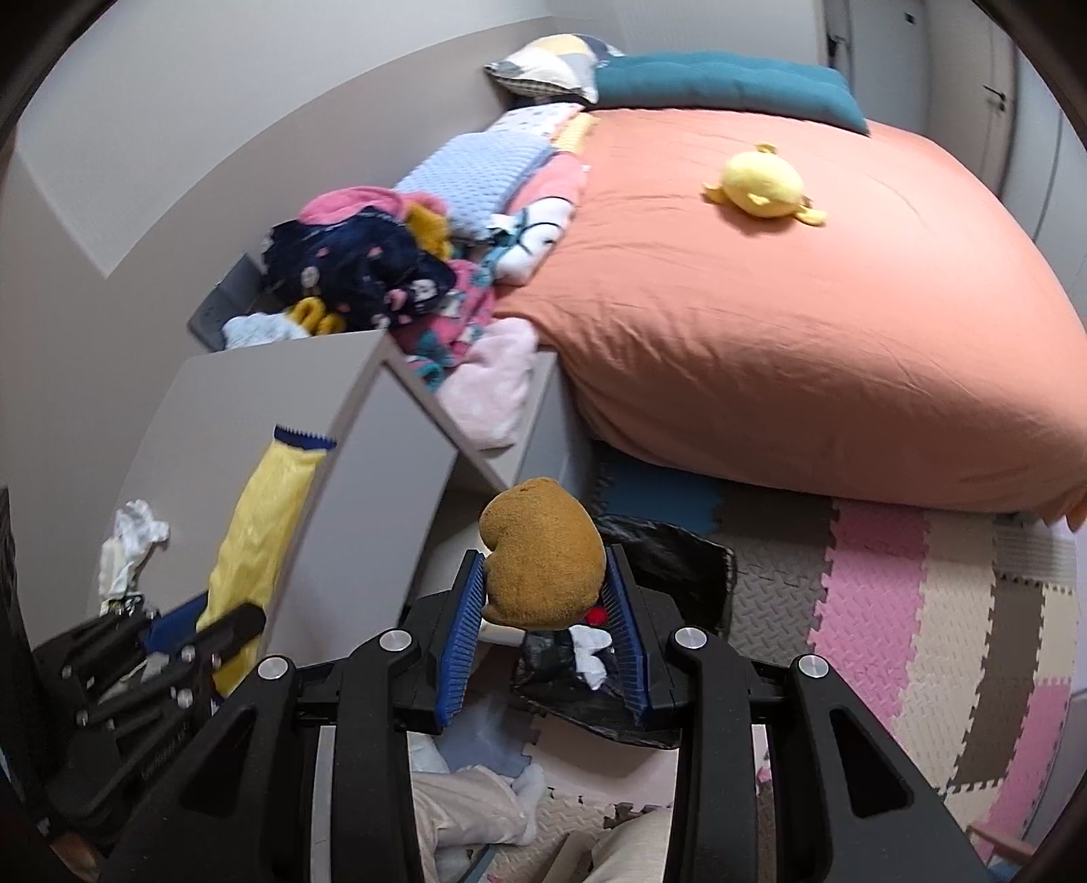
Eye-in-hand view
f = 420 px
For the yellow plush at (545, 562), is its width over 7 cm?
no

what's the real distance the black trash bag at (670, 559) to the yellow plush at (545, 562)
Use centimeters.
approximately 65.7 cm

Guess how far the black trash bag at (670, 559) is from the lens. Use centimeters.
approximately 70.4 cm

